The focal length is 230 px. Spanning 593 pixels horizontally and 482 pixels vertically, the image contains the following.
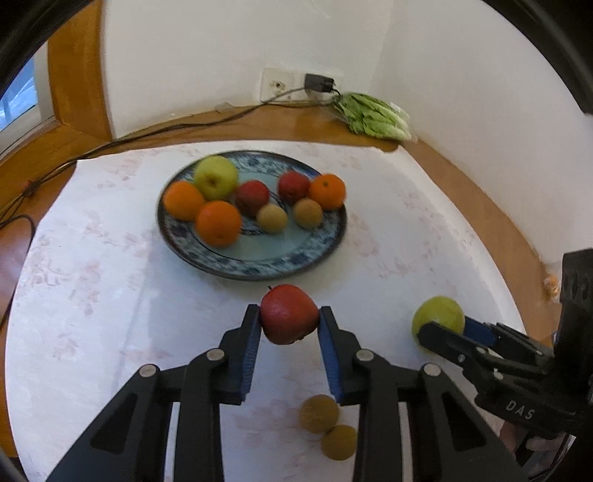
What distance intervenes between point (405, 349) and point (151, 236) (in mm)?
235

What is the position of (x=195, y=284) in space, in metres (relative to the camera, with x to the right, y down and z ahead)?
(-0.068, 0.023, 0.159)

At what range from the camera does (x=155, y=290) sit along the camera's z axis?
0.489ft

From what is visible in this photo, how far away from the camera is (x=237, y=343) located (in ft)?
0.284

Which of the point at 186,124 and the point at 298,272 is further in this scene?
the point at 186,124

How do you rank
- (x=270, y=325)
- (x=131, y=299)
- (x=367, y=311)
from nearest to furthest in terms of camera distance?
1. (x=270, y=325)
2. (x=131, y=299)
3. (x=367, y=311)

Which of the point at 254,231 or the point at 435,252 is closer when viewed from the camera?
the point at 254,231

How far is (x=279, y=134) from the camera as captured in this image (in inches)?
13.76

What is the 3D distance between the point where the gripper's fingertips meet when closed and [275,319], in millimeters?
27

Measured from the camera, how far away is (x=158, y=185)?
0.721ft

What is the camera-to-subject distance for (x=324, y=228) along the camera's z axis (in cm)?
20.5

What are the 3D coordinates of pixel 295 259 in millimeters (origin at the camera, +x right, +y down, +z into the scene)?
(7, 5, 178)

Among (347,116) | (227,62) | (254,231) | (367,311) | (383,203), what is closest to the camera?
(367,311)

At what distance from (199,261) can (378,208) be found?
210 mm

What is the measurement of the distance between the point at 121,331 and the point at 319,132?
421mm

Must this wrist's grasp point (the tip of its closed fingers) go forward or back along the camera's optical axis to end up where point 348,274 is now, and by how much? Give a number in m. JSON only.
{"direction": "forward", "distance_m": 0.059}

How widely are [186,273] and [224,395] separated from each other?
4.62 inches

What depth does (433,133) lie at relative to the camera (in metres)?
0.505

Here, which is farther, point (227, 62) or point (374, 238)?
point (227, 62)

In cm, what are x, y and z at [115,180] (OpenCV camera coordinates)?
(-21.5, -9.2, 21.5)

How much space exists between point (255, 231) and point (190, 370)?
0.142 meters

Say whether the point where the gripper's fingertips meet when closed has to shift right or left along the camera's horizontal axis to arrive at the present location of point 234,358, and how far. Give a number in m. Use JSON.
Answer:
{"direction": "left", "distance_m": 0.020}

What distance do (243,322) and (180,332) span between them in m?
0.066

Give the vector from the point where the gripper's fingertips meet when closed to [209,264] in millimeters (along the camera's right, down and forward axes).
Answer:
(-56, -27, 28)

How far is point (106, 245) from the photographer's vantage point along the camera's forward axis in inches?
6.32

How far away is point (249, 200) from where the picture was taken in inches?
7.33

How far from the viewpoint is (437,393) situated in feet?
0.168
